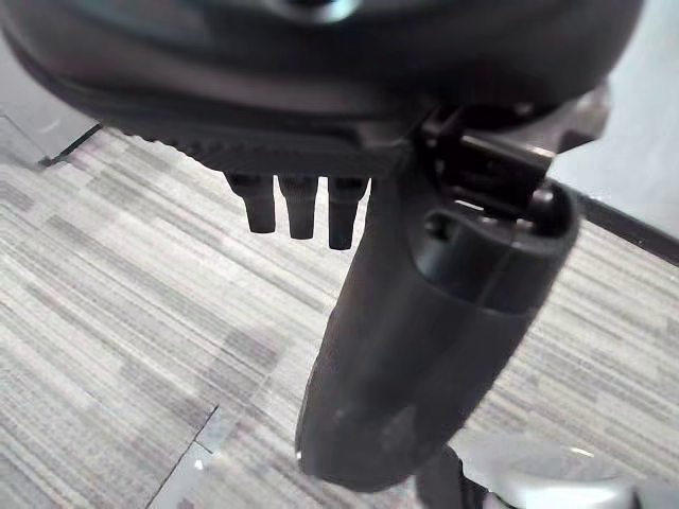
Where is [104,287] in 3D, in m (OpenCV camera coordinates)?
(-0.484, 0.047, 0.655)

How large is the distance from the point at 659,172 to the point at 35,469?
1.223m

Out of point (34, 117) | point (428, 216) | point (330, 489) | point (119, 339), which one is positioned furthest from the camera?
point (34, 117)

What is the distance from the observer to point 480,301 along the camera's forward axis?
0.206 feet

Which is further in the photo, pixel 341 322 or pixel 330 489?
pixel 330 489

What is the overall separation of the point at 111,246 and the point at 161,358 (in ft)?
0.948

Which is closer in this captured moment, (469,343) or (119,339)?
(469,343)

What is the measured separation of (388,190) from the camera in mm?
74

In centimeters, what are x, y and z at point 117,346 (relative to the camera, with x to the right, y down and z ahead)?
(-42.3, 15.4, 60.4)

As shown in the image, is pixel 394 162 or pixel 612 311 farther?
pixel 612 311

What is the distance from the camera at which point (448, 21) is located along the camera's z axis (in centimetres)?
4.9

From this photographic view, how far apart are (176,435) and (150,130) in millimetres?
627

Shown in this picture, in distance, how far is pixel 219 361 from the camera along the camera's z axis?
0.601 metres

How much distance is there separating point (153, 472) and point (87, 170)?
704 mm

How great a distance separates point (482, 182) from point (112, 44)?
0.211 ft

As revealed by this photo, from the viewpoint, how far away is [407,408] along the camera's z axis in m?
0.080

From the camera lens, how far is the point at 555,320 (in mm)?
659

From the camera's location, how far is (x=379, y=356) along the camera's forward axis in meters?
0.078

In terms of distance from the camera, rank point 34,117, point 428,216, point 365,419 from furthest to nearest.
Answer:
point 34,117 > point 365,419 > point 428,216

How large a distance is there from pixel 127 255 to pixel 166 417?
1.156 feet

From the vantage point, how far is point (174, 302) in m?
0.647

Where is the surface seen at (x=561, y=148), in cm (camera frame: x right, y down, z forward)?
(4.2, -2.2, 6.1)

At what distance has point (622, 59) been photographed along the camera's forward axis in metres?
0.494
